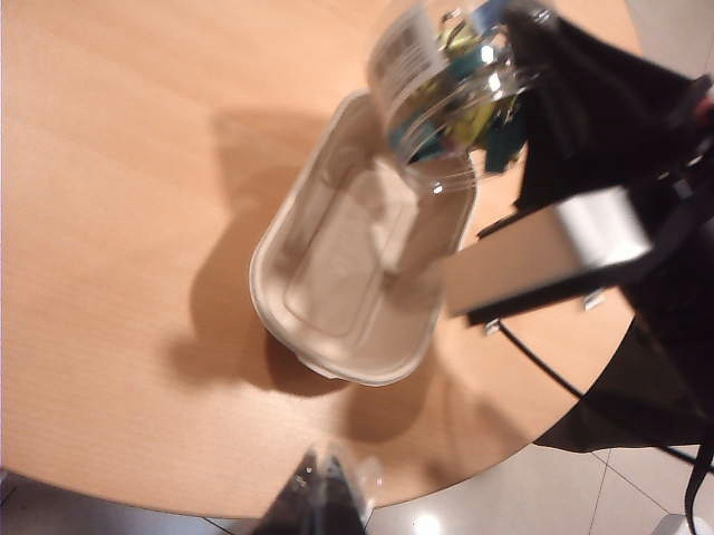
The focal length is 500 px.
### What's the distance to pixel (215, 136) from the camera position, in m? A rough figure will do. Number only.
0.32

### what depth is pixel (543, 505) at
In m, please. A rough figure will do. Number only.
1.20

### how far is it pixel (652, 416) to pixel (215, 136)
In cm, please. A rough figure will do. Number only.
53

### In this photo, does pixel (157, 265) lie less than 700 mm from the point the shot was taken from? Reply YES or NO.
YES

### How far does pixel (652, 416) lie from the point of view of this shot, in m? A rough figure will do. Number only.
0.56

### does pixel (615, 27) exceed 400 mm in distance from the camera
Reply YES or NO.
YES

